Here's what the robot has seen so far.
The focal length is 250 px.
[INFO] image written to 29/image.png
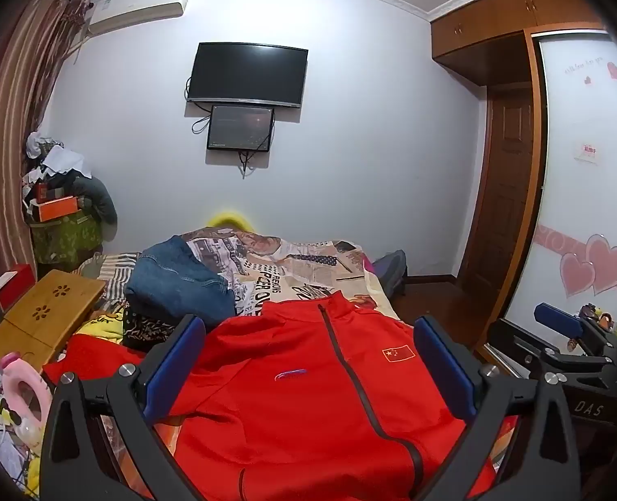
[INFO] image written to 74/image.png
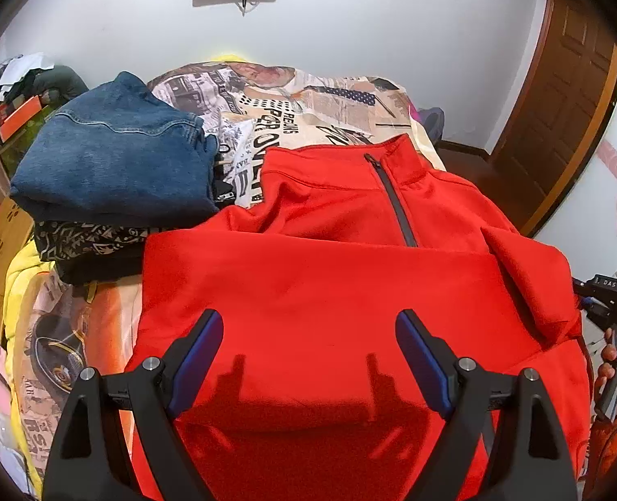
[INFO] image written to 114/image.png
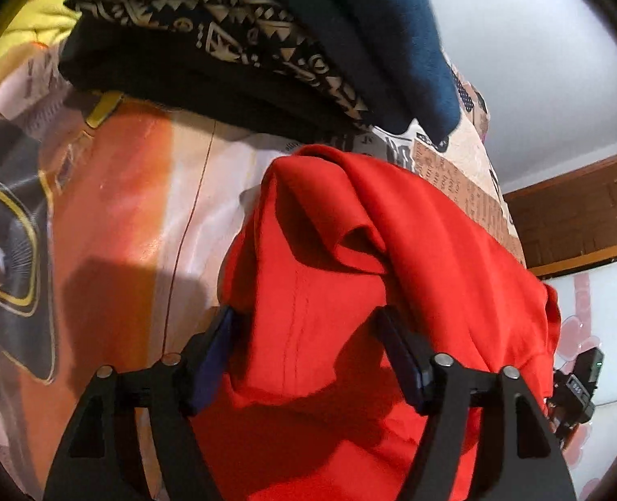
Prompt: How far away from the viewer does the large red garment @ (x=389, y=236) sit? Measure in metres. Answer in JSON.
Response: {"estimate_m": 0.11}

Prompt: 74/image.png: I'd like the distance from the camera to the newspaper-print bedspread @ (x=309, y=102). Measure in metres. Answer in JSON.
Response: {"estimate_m": 0.51}

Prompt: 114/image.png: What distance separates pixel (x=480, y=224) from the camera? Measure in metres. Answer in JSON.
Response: {"estimate_m": 0.23}

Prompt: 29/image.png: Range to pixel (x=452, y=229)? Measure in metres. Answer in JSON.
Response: {"estimate_m": 2.08}

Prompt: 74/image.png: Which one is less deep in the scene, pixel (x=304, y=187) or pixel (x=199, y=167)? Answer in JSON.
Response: {"estimate": "pixel (x=199, y=167)"}

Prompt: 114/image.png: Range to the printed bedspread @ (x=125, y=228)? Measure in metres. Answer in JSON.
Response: {"estimate_m": 0.11}

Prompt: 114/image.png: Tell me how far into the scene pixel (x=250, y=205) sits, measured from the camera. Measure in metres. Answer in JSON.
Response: {"estimate_m": 0.15}

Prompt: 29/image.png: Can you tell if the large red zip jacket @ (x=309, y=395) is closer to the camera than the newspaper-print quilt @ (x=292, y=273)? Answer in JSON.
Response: {"estimate": true}

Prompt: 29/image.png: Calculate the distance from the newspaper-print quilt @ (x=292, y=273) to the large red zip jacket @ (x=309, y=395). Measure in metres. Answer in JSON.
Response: {"estimate_m": 0.55}

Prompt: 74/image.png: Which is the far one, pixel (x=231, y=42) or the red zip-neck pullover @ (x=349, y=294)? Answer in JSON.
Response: {"estimate": "pixel (x=231, y=42)"}

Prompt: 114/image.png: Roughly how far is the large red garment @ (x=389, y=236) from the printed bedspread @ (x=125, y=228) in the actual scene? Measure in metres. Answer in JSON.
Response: {"estimate_m": 0.14}

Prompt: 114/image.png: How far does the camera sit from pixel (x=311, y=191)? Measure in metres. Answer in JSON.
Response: {"estimate_m": 0.11}

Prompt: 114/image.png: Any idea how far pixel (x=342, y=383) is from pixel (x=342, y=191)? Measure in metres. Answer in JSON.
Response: {"estimate_m": 0.08}

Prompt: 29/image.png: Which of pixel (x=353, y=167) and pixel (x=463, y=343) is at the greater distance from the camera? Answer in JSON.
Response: {"estimate": "pixel (x=353, y=167)"}

